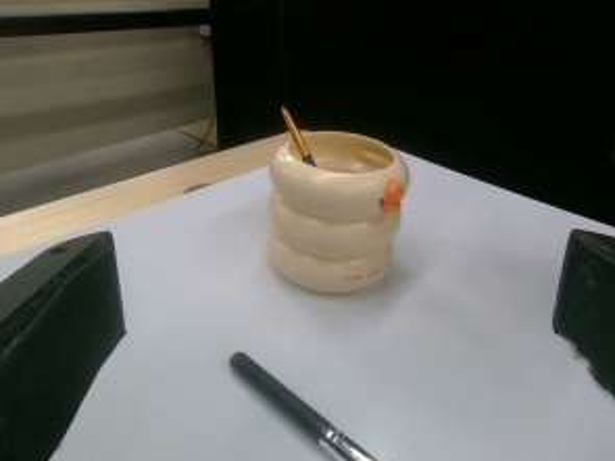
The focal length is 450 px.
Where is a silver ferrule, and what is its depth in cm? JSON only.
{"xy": [336, 443], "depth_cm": 22.8}
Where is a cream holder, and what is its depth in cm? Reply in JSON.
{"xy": [336, 199], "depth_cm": 29.4}
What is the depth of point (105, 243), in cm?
8.3
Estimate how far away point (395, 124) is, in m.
1.182
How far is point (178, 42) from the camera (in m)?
1.631
